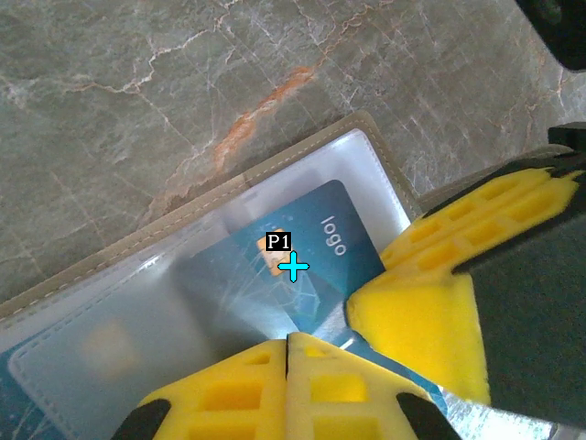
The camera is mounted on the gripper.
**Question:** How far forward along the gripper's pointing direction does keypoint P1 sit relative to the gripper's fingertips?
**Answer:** 1.5 cm.

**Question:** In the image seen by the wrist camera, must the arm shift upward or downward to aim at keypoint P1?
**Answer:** Up.

